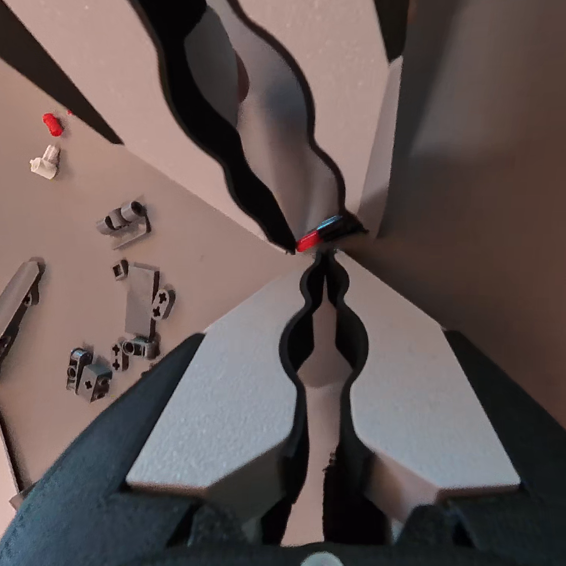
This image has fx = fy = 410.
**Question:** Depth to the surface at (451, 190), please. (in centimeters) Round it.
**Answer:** 13 centimeters

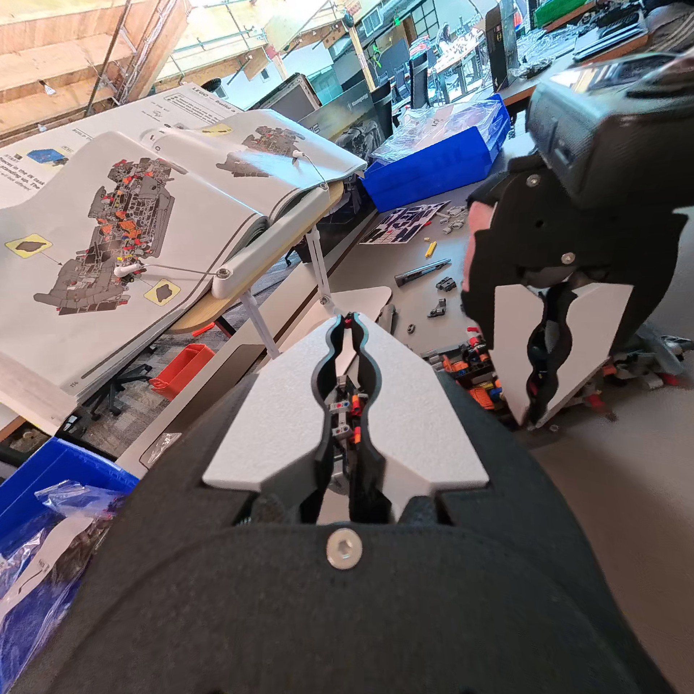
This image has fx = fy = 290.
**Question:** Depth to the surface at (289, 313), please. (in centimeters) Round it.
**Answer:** 59 centimeters

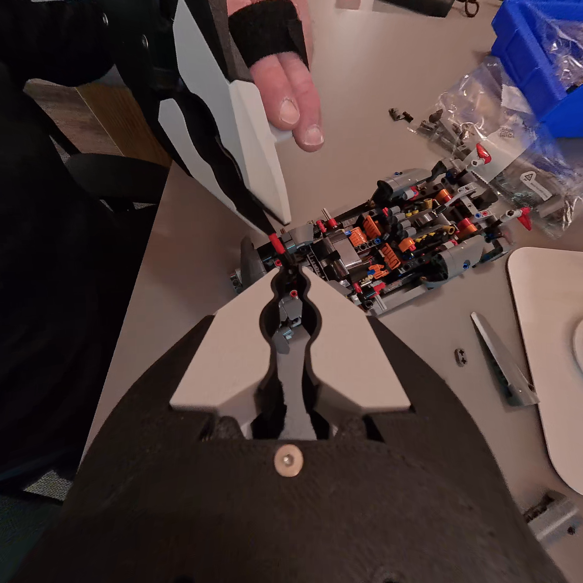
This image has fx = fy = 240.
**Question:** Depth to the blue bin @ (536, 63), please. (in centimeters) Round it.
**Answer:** 30 centimeters

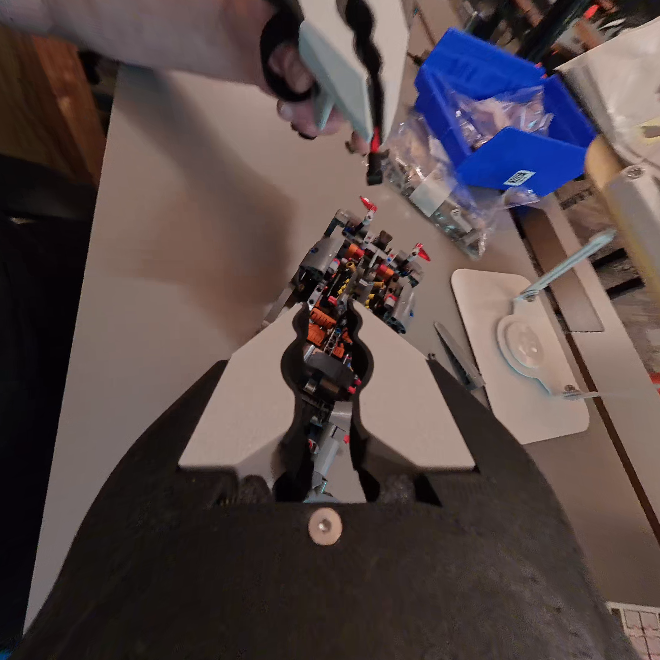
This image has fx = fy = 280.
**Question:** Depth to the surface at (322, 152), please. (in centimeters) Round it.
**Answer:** 38 centimeters

